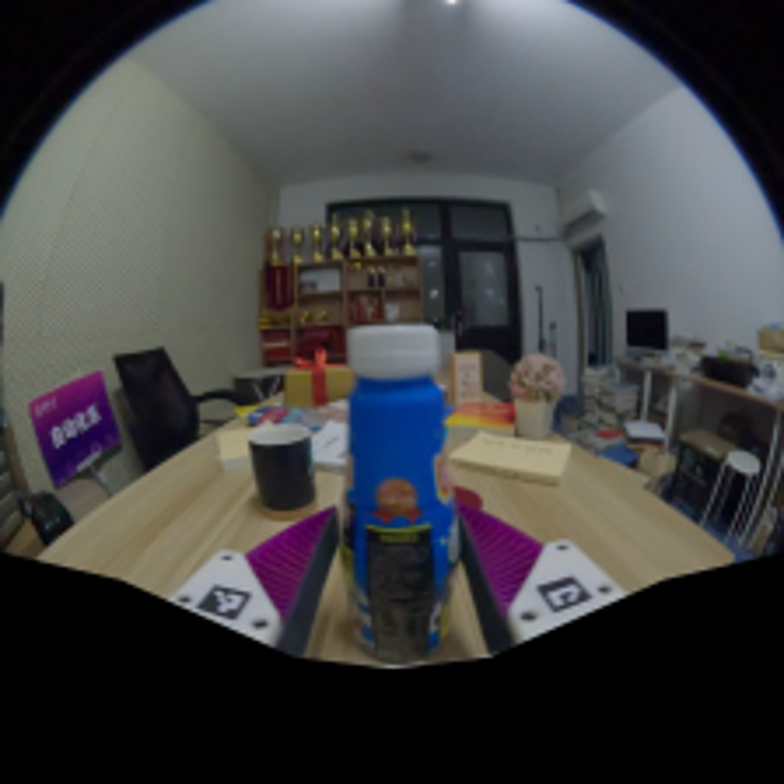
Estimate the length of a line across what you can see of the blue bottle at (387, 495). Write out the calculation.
Real span ≈ 4.5 cm
Opposite edges: (348, 495), (449, 495)
Apparent span = 449 − 348 = 101 px
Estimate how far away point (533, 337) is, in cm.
346.7
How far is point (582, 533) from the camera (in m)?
0.271
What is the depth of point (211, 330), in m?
2.215
